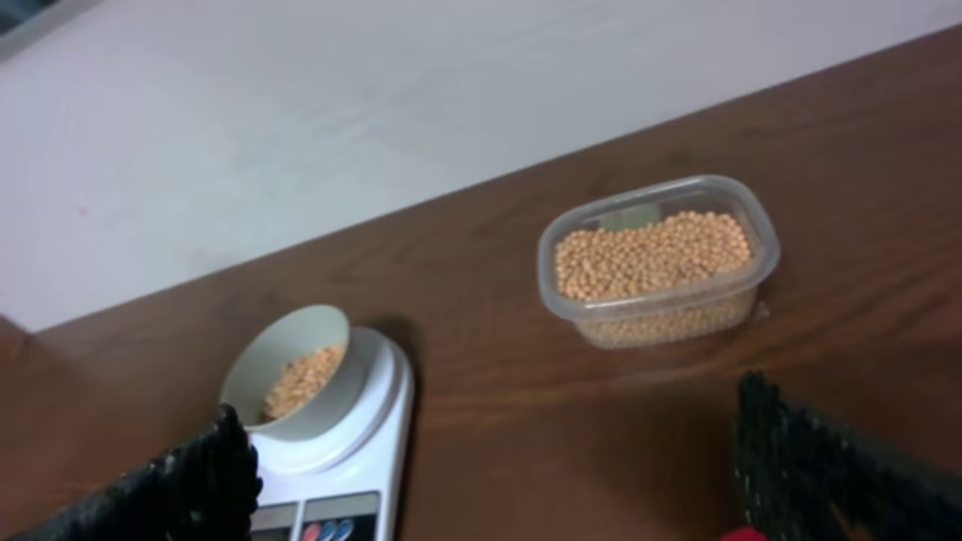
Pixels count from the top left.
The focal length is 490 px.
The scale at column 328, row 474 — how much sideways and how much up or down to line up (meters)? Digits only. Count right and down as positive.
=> -0.117, 0.232
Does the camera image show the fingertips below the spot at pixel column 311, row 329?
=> yes
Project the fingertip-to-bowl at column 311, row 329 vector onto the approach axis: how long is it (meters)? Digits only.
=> 0.309
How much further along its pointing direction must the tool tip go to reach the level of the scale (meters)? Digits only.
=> 0.205
